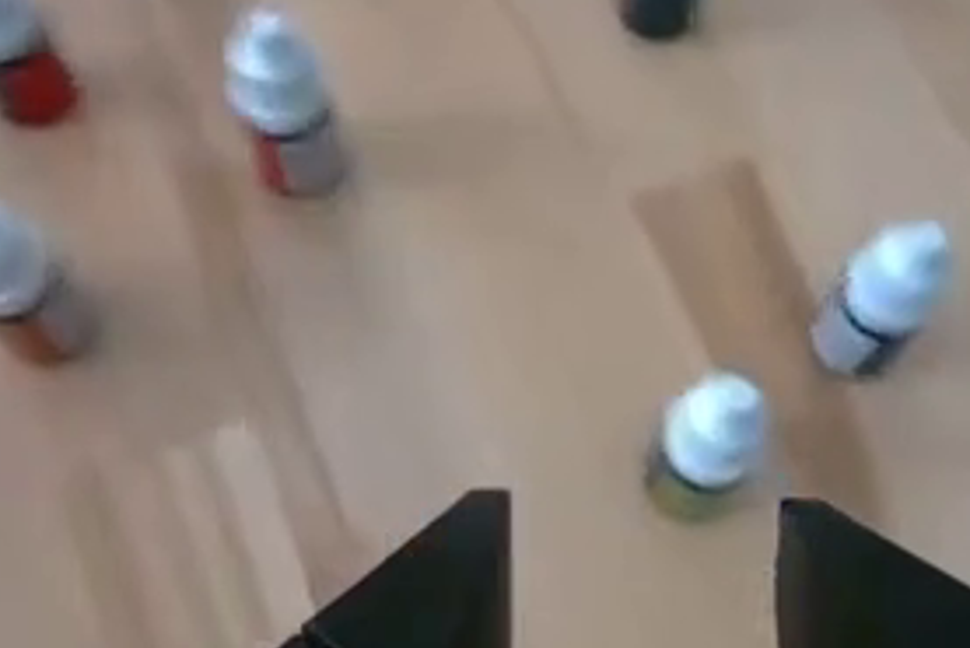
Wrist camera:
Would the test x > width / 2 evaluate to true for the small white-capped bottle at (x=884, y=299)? yes
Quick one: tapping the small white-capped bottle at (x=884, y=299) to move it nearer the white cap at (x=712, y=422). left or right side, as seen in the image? right
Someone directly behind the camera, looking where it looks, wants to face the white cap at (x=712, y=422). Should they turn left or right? right
